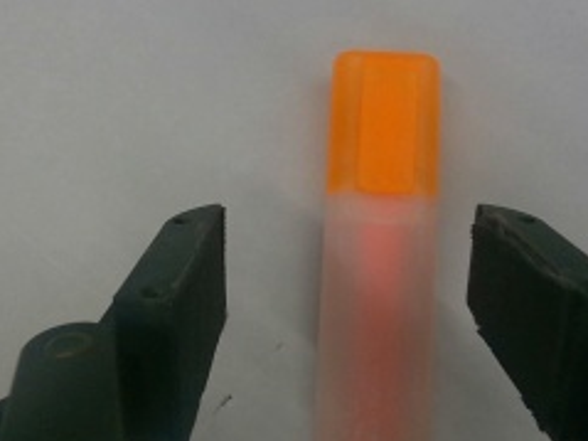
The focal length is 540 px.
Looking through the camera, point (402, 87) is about 0.13 meters away.
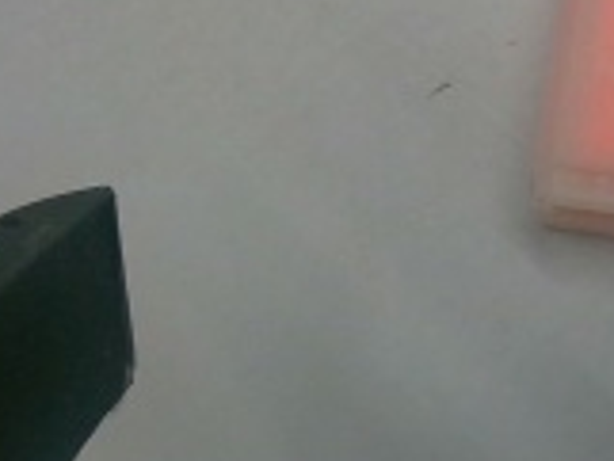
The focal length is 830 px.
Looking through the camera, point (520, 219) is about 0.15 meters away.
